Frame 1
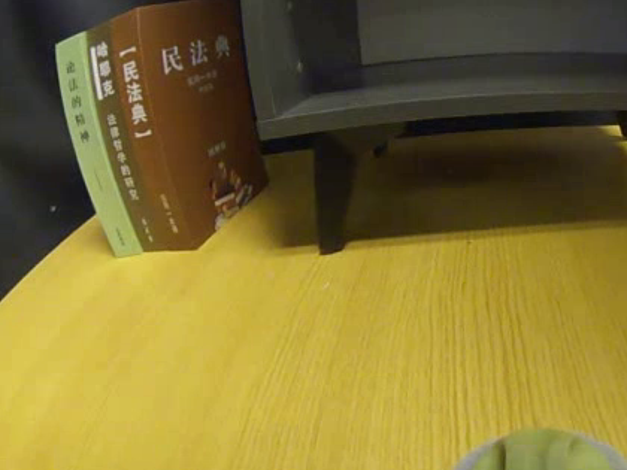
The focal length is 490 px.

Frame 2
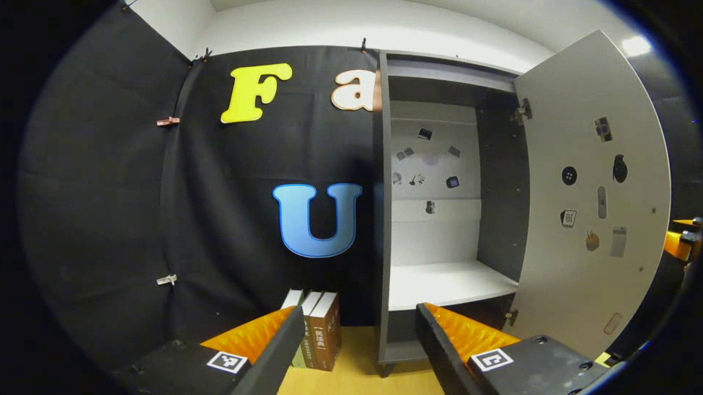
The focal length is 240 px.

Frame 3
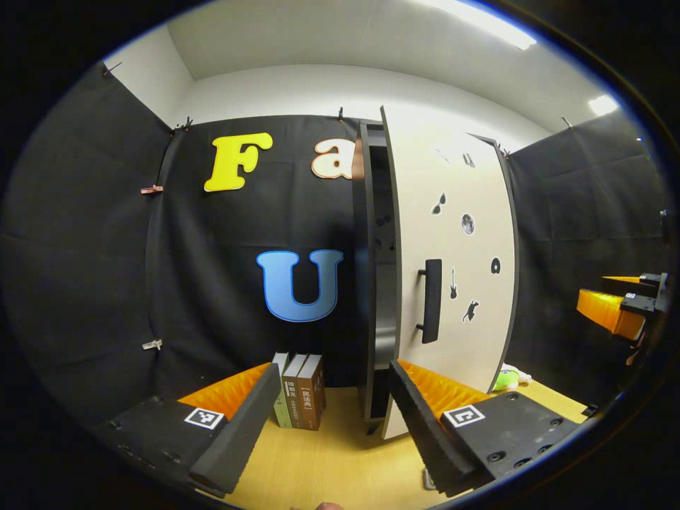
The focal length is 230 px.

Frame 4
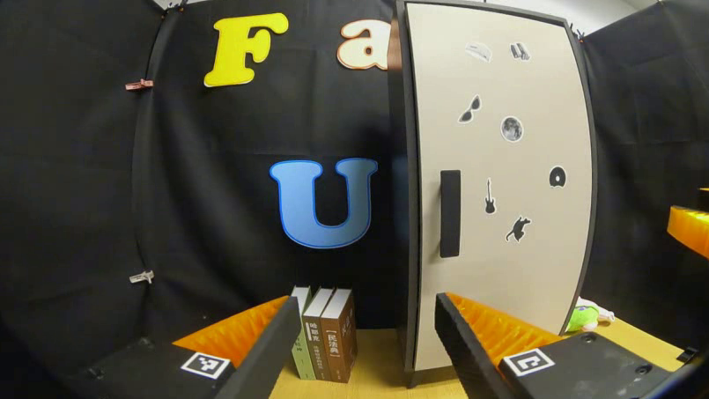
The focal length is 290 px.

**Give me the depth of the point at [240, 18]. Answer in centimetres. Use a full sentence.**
Seen from the camera, the point at [240, 18] lies at a depth of 74.6 centimeters.

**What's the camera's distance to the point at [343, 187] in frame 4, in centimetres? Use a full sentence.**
The point at [343, 187] in frame 4 is at a depth of 86.2 centimeters.

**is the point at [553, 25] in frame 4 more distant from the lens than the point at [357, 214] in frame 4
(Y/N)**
N

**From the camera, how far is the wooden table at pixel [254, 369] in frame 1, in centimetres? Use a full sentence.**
The wooden table at pixel [254, 369] in frame 1 appears at a camera distance of 30.1 centimeters.

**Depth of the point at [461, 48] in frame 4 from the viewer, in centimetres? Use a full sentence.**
The point at [461, 48] in frame 4 is at a depth of 38.7 centimeters.

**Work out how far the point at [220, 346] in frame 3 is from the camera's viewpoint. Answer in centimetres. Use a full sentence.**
The camera's distance to the point at [220, 346] in frame 3 comes out to 76.4 centimeters.

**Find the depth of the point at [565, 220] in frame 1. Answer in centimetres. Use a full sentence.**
The point at [565, 220] in frame 1 has a depth from the camera of 35.6 centimeters.

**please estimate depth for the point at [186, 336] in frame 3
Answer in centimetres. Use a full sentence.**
Relative to the camera, the point at [186, 336] in frame 3 sits at a depth of 70.6 centimeters.

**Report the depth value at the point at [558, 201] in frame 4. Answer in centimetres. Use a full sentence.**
From the look of it, the point at [558, 201] in frame 4 is 40.8 centimeters from the camera.

